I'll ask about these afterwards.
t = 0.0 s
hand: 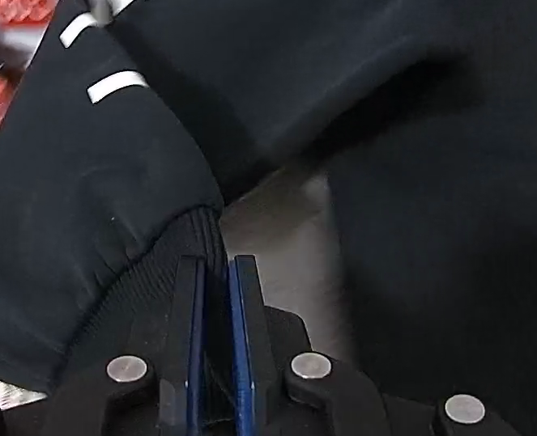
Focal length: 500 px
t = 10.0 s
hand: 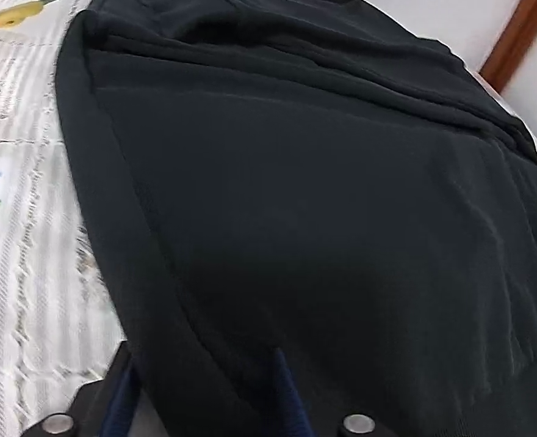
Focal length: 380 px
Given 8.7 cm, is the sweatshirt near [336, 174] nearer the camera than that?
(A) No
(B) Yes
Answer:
A
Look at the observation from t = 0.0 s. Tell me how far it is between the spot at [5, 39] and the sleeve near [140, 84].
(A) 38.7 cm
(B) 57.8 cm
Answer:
A
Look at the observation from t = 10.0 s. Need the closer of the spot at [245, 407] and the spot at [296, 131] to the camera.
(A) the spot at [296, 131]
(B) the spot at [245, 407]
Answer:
B
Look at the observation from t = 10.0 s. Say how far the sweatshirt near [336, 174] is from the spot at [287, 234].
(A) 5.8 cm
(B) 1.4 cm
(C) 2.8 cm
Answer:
A
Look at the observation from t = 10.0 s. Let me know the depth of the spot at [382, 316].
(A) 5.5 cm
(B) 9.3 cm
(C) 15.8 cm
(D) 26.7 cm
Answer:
C
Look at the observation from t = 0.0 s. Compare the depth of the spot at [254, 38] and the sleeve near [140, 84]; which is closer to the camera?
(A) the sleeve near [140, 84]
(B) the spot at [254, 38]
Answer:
A
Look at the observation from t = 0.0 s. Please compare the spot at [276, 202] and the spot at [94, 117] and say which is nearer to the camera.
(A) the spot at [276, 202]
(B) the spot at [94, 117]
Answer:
B
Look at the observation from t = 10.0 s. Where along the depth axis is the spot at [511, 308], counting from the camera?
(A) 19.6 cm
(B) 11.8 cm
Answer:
A
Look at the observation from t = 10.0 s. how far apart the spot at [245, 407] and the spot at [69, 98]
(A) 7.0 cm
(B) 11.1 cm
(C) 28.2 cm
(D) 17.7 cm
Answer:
D
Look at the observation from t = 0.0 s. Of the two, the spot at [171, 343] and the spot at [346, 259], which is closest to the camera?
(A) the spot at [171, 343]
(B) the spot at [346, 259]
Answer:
A
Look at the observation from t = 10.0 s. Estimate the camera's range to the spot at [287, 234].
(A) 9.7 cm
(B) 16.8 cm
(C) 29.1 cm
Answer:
B
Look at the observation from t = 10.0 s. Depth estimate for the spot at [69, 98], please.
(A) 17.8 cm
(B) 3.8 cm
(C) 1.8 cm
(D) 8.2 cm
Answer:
A
